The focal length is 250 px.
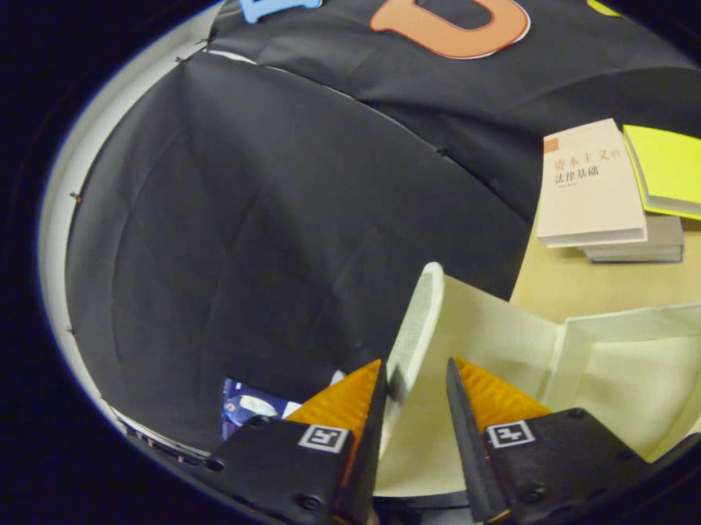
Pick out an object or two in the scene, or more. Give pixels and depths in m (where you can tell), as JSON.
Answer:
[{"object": "small blue-and-white packet", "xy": [251, 408], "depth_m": 0.662}, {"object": "yellow book", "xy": [689, 177]}, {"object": "white storage box", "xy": [641, 365]}]

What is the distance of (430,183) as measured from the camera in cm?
64.1

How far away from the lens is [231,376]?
727 mm

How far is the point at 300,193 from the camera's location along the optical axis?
657 mm

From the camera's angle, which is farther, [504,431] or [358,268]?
[358,268]

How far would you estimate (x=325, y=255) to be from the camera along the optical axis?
726 millimetres

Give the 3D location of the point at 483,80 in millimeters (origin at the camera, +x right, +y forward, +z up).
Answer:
(238, 333, 446)

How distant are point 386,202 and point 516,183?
394mm

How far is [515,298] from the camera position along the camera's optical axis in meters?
0.42

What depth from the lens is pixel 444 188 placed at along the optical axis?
64.5 centimetres

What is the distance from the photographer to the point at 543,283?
0.36 m

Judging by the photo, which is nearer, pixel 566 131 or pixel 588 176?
pixel 588 176

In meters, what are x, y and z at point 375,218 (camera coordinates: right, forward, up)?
(0.067, 0.683, 0.139)

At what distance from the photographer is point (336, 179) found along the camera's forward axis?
64.3cm

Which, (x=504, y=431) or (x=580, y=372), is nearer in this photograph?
(x=504, y=431)

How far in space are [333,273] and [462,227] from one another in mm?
414

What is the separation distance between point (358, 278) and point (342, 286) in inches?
2.29

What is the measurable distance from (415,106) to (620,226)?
56.2cm
